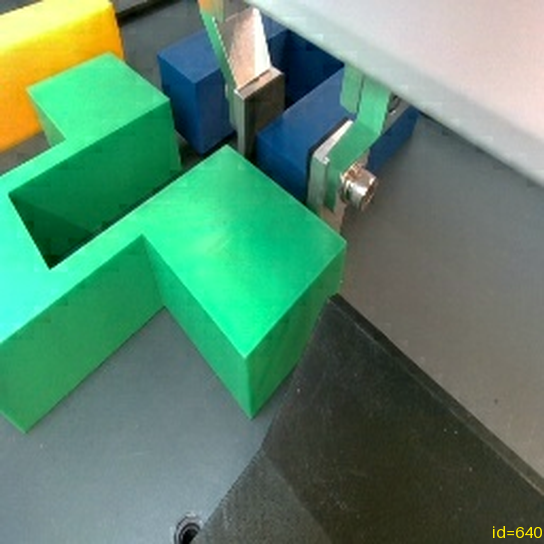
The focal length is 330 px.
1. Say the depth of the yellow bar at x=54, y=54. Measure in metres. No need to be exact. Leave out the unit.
0.19
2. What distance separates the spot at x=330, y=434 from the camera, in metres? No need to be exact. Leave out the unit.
0.08
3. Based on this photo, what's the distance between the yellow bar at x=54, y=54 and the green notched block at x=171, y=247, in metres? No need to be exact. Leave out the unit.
0.15
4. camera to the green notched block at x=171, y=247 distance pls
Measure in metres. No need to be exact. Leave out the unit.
0.11
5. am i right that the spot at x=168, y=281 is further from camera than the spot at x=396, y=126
No.
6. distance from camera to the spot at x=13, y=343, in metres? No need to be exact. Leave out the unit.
0.09
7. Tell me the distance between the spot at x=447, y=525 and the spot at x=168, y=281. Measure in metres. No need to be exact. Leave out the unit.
0.09
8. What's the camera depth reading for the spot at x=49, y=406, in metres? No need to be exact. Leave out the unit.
0.11
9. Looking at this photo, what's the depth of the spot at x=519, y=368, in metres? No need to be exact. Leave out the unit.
0.12
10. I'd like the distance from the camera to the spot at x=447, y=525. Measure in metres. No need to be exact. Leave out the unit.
0.07
